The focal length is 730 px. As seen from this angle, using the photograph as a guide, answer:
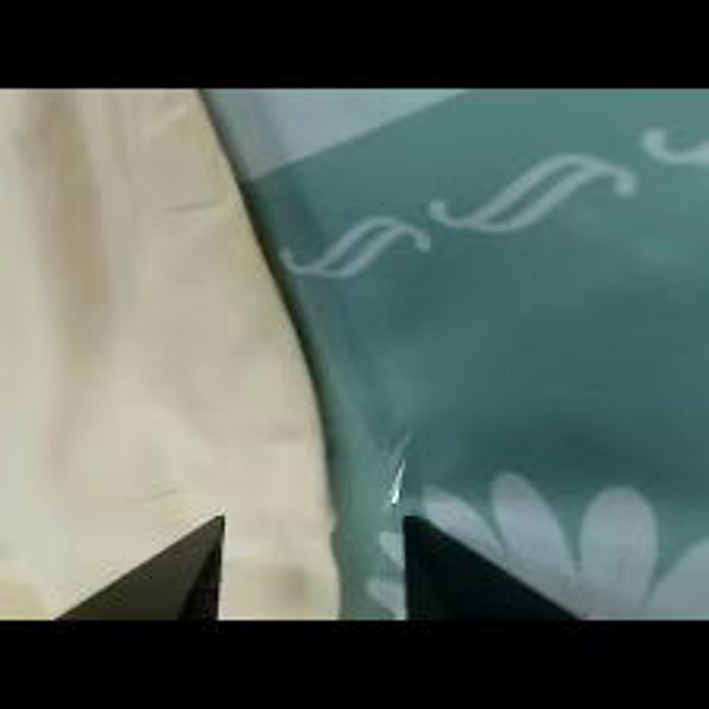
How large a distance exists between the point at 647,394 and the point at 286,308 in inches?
3.64

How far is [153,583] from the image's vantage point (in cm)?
14.7

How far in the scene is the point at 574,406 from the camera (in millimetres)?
158

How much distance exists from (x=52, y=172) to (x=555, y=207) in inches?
5.24

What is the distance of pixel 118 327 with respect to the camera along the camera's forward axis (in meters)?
0.220

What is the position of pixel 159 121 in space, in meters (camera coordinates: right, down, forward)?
(-0.035, -0.064, 0.169)

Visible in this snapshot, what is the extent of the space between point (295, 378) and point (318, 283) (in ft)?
0.110

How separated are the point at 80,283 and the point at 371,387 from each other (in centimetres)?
9.3

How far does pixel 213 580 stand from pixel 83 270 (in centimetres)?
9.8

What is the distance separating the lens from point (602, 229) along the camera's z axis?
5.24 inches

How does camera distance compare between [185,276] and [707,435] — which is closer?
[707,435]

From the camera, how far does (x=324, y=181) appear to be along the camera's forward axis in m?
0.157

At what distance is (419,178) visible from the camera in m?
0.145

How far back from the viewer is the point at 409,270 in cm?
15.9

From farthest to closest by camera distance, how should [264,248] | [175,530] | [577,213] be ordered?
1. [175,530]
2. [264,248]
3. [577,213]

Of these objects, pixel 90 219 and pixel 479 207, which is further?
pixel 90 219

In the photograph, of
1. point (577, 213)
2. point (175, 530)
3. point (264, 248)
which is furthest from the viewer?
point (175, 530)

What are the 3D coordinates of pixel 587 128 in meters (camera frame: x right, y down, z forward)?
(0.048, -0.046, 0.126)

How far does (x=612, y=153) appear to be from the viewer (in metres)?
0.126

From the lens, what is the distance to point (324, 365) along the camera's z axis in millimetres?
201

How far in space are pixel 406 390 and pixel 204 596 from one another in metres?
0.070

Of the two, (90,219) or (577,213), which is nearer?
(577,213)

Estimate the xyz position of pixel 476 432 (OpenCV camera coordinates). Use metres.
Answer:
(0.041, 0.009, 0.175)
